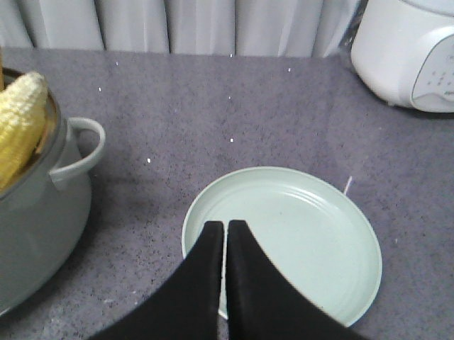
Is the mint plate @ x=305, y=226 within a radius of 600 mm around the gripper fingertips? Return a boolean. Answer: true
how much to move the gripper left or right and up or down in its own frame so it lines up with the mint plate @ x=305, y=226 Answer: 90 mm right, then 139 mm down
